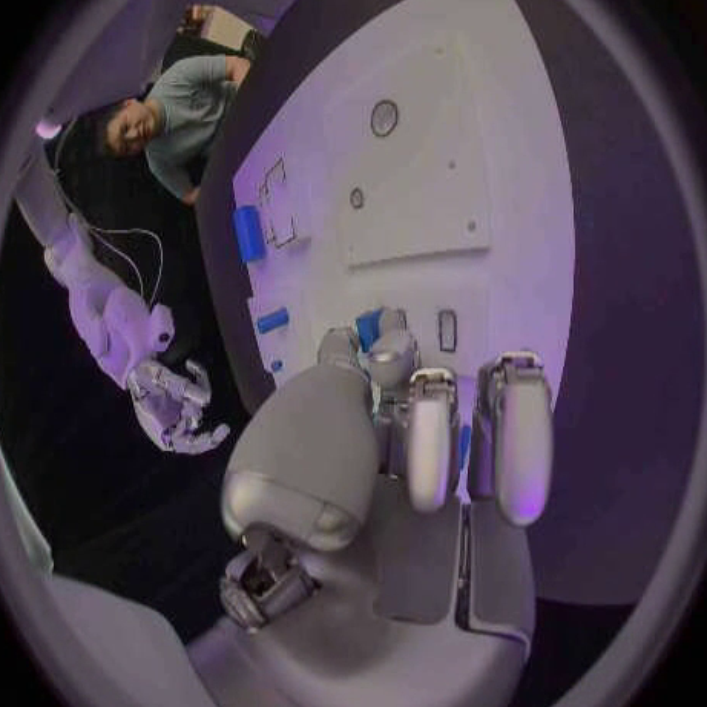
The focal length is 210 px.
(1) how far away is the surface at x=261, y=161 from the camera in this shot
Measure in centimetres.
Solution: 20cm
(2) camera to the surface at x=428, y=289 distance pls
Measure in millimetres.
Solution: 133mm
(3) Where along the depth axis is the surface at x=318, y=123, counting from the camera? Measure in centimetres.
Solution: 14cm
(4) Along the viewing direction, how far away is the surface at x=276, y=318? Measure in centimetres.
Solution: 23cm
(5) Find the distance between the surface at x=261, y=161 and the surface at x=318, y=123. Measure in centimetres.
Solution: 10cm
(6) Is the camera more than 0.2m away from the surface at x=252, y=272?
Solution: yes
